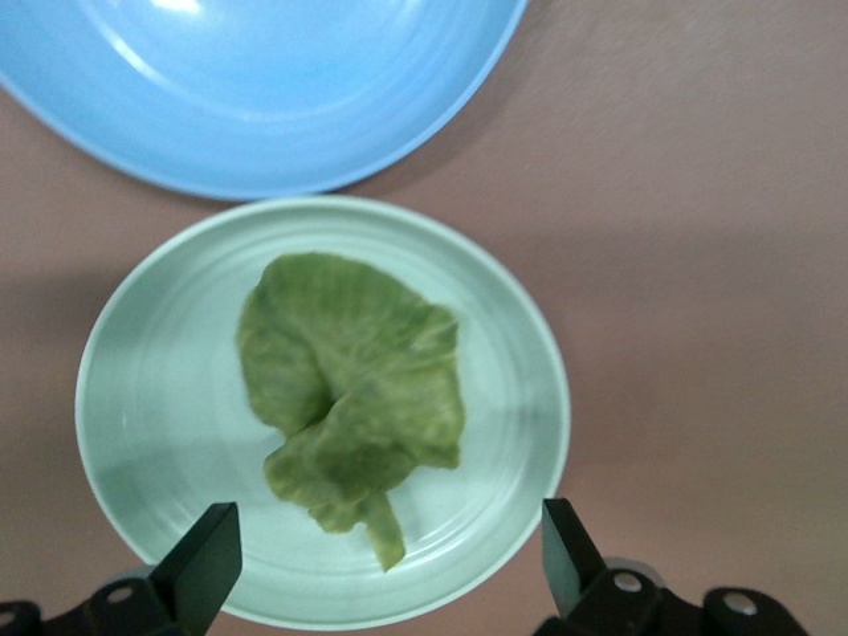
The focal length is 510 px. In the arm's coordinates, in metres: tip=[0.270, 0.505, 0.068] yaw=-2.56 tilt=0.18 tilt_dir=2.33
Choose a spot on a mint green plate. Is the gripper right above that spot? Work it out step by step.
Mint green plate: at (530, 384)
Spot straight below the gripper: (395, 439)
Offset right in the picture ~ 0.057 m
Offset up in the picture ~ 0.016 m
Picture right, in the arm's axes = (cos(yaw), sin(yaw)) = (cos(-2.56), sin(-2.56)) = (-0.836, -0.549)
Picture up, in the arm's axes = (-sin(yaw), cos(yaw)) = (0.549, -0.836)
Move = offset right * picture right + offset up * picture up = 0.057 * (-0.836, -0.549) + 0.016 * (0.549, -0.836) = (-0.039, -0.045) m
New position = tip + move = (0.270, 0.505) + (-0.039, -0.045) = (0.231, 0.460) m
Distance to move = sqrt((-0.039)**2 + (-0.045)**2) = 0.060 m
Lined up (within 0.02 m)? 0.060 >= 0.02, so no
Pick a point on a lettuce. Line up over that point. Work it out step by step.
Lettuce: at (351, 399)
Spot straight below the gripper: (395, 439)
Offset right in the picture ~ -0.016 m
Offset up in the picture ~ 0.020 m
Picture right, in the arm's axes = (cos(yaw), sin(yaw)) = (cos(-2.56), sin(-2.56)) = (-0.836, -0.549)
Picture up, in the arm's axes = (-sin(yaw), cos(yaw)) = (0.549, -0.836)
Move = offset right * picture right + offset up * picture up = -0.016 * (-0.836, -0.549) + 0.020 * (0.549, -0.836) = (0.024, -0.008) m
New position = tip + move = (0.270, 0.505) + (0.024, -0.008) = (0.294, 0.497) m
Distance to move = sqrt(0.024**2 + (-0.008)**2) = 0.025 m
Lined up to begin with (within 0.02 m)? 0.025 >= 0.02, so no
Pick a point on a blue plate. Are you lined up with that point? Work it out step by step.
Blue plate: at (253, 80)
Spot straight below the gripper: (395, 439)
Offset right in the picture ~ -0.050 m
Offset up in the picture ~ 0.137 m
Picture right, in the arm's axes = (cos(yaw), sin(yaw)) = (cos(-2.56), sin(-2.56)) = (-0.836, -0.549)
Picture up, in the arm's axes = (-sin(yaw), cos(yaw)) = (0.549, -0.836)
Move = offset right * picture right + offset up * picture up = -0.050 * (-0.836, -0.549) + 0.137 * (0.549, -0.836) = (0.117, -0.087) m
New position = tip + move = (0.270, 0.505) + (0.117, -0.087) = (0.387, 0.418) m
Distance to move = sqrt(0.117**2 + (-0.087)**2) = 0.146 m
Lined up (within 0.02 m)? 0.146 >= 0.02, so no
